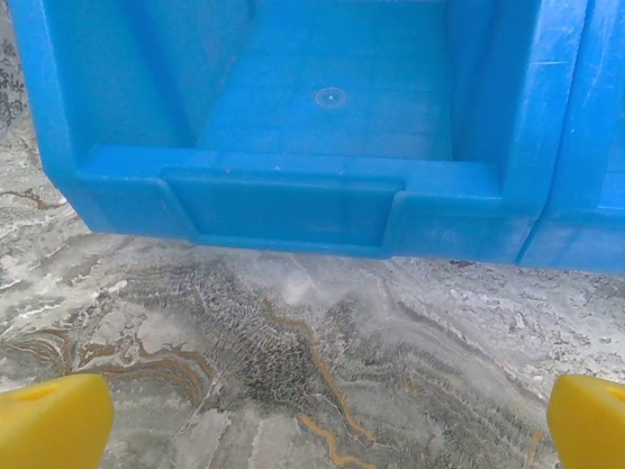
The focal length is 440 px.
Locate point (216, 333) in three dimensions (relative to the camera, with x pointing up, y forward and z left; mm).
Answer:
(-37, 164, 35)

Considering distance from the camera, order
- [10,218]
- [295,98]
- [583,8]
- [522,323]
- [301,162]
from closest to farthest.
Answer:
[583,8] → [301,162] → [522,323] → [10,218] → [295,98]

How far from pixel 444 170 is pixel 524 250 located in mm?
40

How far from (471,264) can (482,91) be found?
0.066 metres

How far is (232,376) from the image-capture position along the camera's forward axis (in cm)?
15.3

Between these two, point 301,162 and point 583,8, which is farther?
point 301,162

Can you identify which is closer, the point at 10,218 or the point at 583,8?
the point at 583,8

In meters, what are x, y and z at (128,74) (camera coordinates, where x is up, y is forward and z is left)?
(0.058, 0.161, 0.067)

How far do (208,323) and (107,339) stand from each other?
0.038 m

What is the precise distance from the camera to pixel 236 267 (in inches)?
7.12

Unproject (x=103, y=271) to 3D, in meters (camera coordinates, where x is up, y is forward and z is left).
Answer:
(-0.015, 0.184, 0.087)

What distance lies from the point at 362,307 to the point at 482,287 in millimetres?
47

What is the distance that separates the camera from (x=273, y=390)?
0.149 metres

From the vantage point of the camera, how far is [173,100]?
19.5cm

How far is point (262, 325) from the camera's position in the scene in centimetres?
16.4

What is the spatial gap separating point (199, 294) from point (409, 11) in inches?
9.08

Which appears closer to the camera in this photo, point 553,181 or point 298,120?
point 553,181

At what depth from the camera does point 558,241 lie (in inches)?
5.19

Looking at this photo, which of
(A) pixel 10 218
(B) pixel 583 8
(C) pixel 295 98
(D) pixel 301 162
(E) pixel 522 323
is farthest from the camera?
(C) pixel 295 98

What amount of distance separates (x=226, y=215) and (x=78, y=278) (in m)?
0.080

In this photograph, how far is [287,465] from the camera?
0.443 ft

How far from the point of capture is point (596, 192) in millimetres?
117

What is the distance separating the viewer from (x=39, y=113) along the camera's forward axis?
0.133 m
